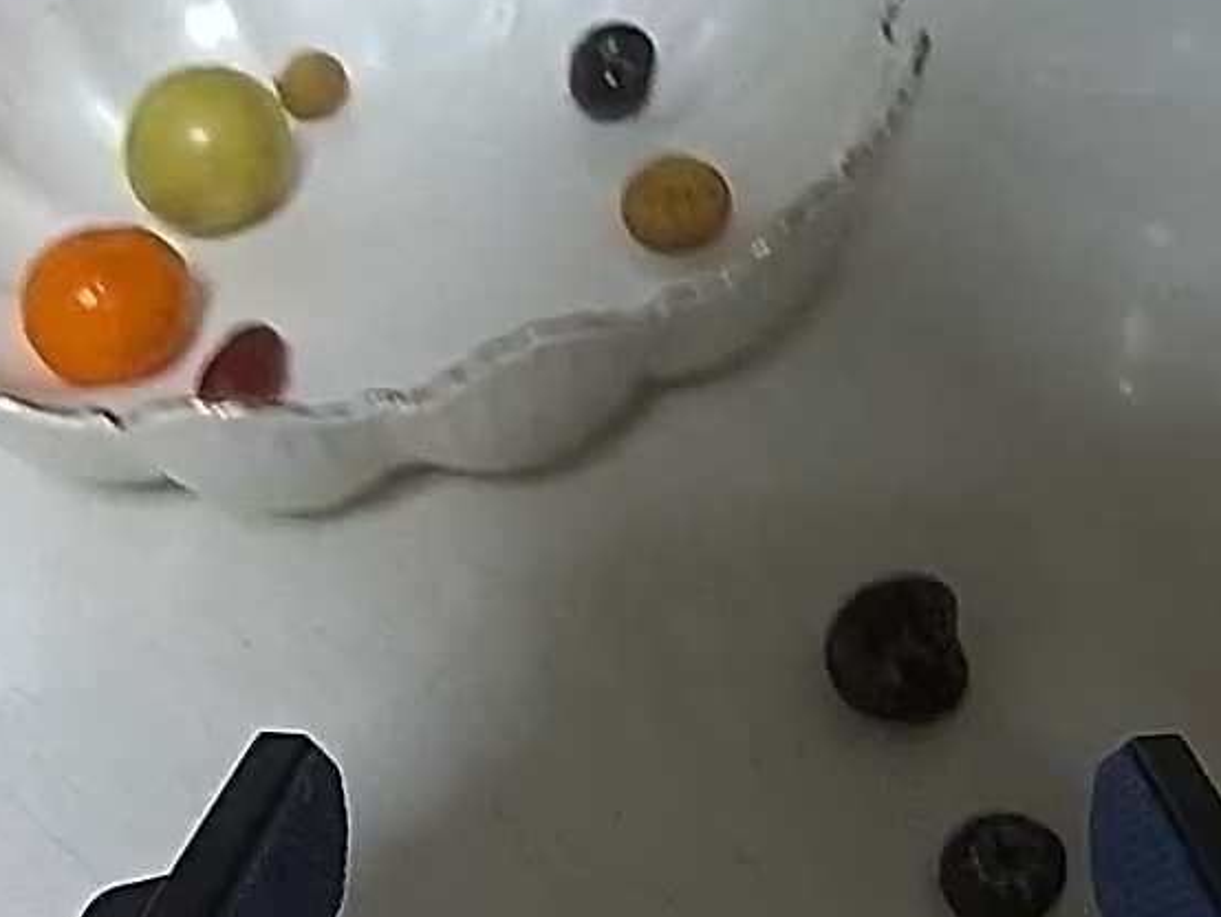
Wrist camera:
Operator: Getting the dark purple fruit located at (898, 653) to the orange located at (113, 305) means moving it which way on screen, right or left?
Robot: left
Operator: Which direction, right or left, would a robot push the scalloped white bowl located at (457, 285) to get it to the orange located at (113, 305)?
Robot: left
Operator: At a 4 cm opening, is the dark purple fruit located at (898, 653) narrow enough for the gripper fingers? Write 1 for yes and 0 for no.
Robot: 1
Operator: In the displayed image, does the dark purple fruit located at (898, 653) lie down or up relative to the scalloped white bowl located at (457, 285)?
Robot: down
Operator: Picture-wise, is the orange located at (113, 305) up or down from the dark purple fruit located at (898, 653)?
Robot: up
